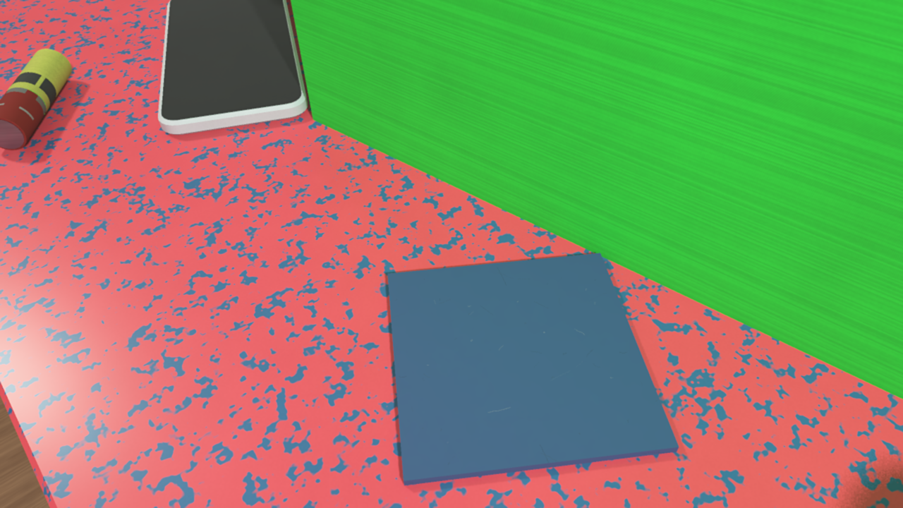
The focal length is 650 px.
**Answer this for the image: the battery at [31, 97] closer to the camera than the spot at pixel [191, 316]?**
No

**Order the spot at pixel [39, 94] and the spot at pixel [639, 405] by distance to the camera: which is closest?**
The spot at pixel [639, 405]

**Camera distance of the tile at [518, 370]? Don't use digits.**
Two hundred fifteen millimetres

**Depth comparison between the spot at pixel [481, 352] and the spot at pixel [404, 159]: which is farther?**
The spot at pixel [404, 159]

**How far does the spot at pixel [240, 266] lie from the point of view of this shot? Don't use digits.**
Two hundred fifty-four millimetres

**How much distance separates the camera from the spot at pixel [572, 183]? Don't use digits.**
Two hundred forty-three millimetres

